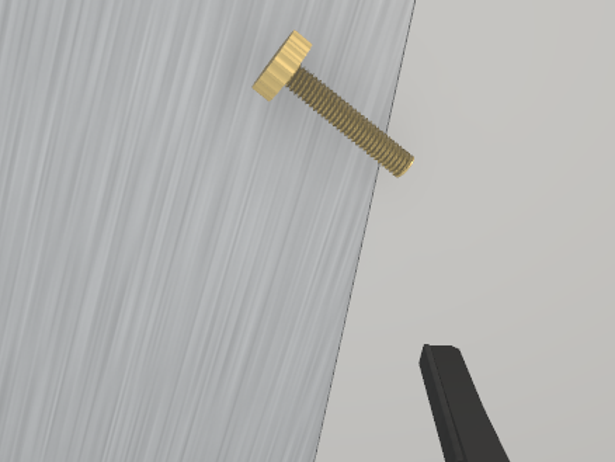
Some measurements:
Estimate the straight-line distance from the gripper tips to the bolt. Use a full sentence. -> Measured at the fingertips, my distance to the bolt is 0.085 m.
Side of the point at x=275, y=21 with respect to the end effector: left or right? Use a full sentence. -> Horizontally, the point at x=275, y=21 is offset from the gripper to the right.
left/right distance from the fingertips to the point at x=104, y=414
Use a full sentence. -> The left-right offset of the point at x=104, y=414 with respect to the end effector is 0.034 m left.
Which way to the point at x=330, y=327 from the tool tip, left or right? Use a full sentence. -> Relative to my fingers, the point at x=330, y=327 is on my right.
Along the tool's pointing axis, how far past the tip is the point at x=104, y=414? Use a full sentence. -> The approach depth from the fingertips to the point at x=104, y=414 is about 0.040 m.
